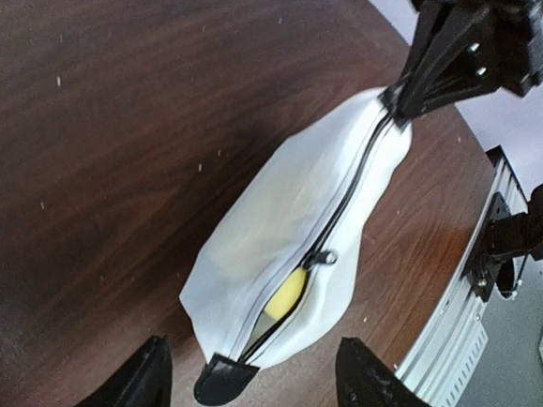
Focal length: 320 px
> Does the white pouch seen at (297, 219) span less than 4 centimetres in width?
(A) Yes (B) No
B
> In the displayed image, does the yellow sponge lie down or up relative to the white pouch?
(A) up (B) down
B
